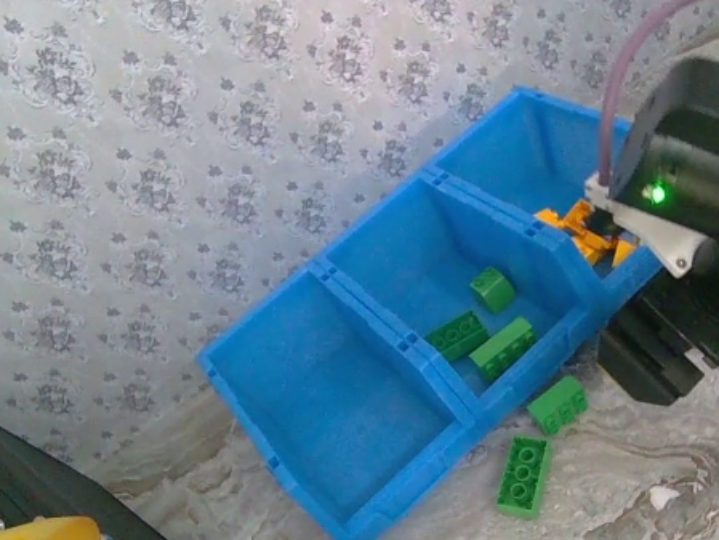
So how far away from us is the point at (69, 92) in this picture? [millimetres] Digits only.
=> 564
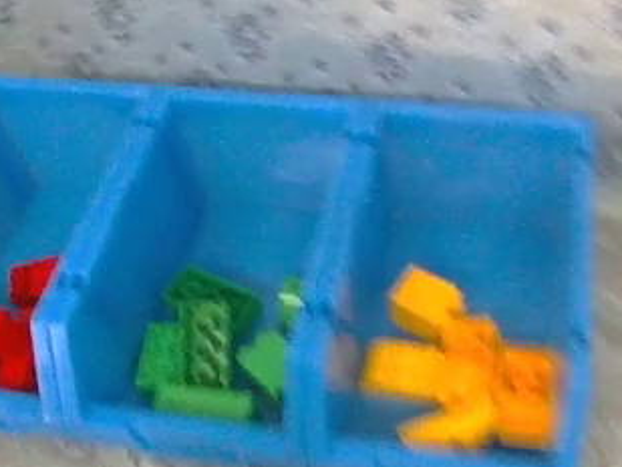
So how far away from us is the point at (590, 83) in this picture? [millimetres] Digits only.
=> 544
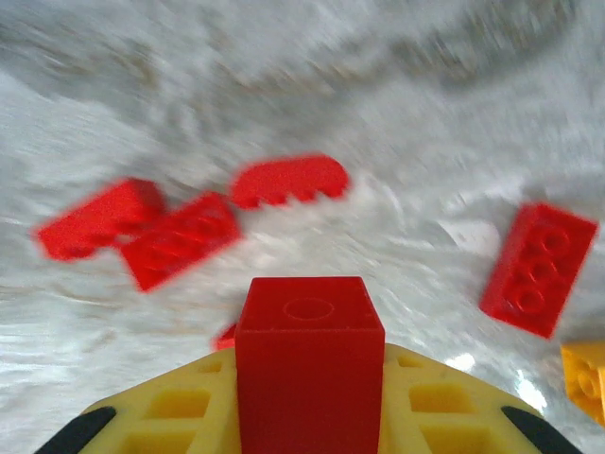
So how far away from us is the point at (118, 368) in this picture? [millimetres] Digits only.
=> 233
